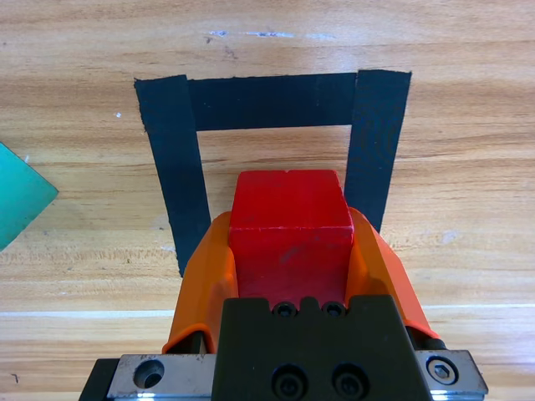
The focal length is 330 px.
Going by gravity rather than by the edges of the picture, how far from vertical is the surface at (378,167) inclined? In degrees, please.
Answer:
90 deg
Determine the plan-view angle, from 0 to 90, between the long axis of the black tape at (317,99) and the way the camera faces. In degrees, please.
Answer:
87 deg
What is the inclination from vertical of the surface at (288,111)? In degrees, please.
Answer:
89 deg
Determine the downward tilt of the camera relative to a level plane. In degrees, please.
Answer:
57 deg
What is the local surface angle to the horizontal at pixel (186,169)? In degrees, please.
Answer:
0 deg
